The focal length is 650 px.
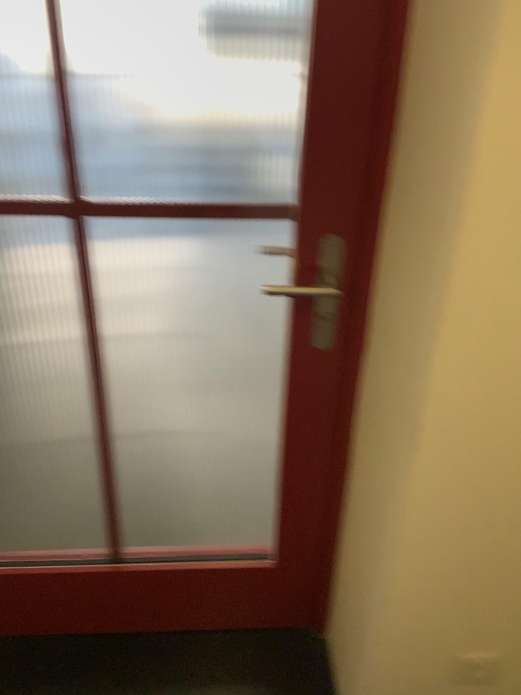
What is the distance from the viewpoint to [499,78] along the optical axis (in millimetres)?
657

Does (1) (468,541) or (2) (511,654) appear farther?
(2) (511,654)

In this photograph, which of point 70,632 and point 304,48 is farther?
point 70,632

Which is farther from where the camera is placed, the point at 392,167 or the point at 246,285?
the point at 246,285

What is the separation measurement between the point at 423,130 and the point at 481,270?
20cm

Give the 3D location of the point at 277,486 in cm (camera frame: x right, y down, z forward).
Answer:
(4, 30, 142)

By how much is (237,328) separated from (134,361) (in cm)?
50

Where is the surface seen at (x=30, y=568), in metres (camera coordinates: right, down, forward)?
(-0.54, 0.52, 1.52)

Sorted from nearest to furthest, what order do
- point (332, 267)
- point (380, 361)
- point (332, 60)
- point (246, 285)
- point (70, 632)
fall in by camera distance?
point (332, 60) < point (380, 361) < point (332, 267) < point (70, 632) < point (246, 285)

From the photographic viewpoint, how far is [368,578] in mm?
1144

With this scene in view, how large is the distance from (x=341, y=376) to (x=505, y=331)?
18.2 inches

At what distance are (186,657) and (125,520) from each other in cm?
51

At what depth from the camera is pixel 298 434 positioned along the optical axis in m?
1.34

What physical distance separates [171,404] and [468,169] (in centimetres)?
187

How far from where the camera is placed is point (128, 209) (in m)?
1.11

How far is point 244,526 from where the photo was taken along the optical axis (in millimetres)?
2012

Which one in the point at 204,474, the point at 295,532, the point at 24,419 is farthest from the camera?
the point at 24,419

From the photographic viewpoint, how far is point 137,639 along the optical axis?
64.2 inches

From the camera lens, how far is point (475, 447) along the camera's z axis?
0.93 meters

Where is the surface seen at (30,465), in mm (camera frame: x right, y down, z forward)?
(-757, 388, 2134)

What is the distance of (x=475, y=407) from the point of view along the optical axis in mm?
894

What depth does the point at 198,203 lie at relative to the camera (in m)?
1.14

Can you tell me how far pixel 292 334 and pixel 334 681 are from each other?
2.67 feet
